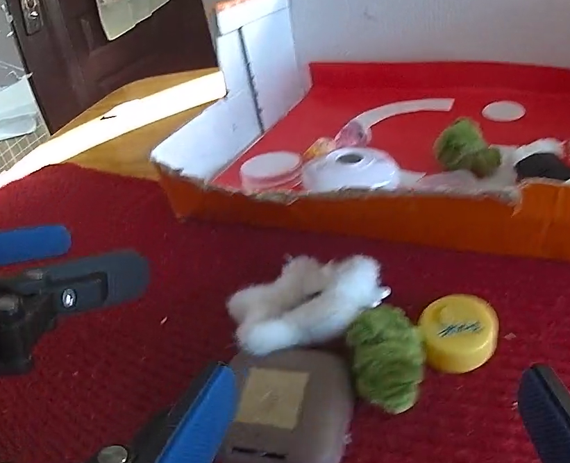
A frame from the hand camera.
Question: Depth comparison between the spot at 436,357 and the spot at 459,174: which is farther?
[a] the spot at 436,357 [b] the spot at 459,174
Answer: b

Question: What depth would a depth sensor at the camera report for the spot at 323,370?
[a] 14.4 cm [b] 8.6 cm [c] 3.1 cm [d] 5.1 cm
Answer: a

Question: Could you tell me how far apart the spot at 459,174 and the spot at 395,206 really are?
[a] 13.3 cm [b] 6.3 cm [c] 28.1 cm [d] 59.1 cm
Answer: b

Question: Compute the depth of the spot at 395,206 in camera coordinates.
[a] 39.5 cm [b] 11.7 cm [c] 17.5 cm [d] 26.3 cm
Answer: c

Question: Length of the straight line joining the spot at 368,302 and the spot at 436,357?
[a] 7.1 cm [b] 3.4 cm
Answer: b

